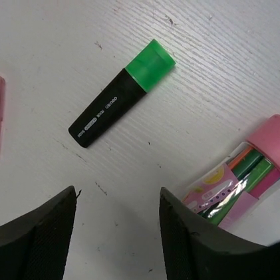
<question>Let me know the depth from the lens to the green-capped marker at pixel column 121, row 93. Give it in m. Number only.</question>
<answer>0.210</answer>
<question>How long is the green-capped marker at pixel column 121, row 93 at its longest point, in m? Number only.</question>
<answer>0.104</answer>
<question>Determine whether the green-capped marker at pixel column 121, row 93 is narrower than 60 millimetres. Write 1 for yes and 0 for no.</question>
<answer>1</answer>
